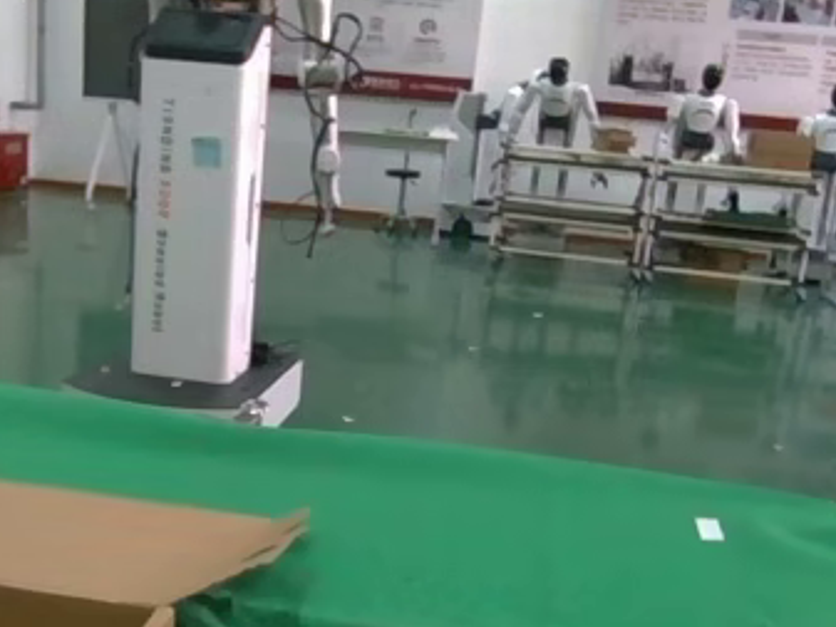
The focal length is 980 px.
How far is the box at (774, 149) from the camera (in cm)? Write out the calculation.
Actual size ≈ 35.3 cm
Opposite edges: (749, 147), (811, 154)
Apparent size = √((811 - 749)² + (154 - 147)²) = 62 px
Distance from the camera = focal length × actual size / apparent size = 980 × 35.3 / 62 = 558.0 cm
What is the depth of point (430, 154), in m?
6.51
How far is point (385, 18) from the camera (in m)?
6.39
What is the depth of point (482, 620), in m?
0.56
